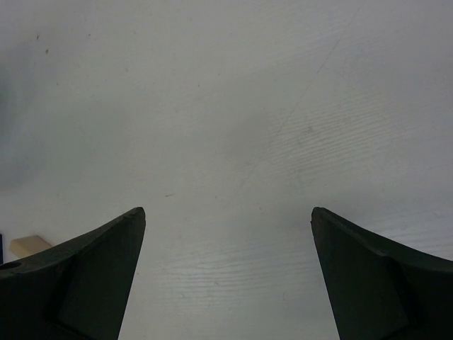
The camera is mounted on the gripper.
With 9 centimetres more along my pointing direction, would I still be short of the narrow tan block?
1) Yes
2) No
2)

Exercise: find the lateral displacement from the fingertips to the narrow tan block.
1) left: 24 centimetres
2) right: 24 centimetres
1)

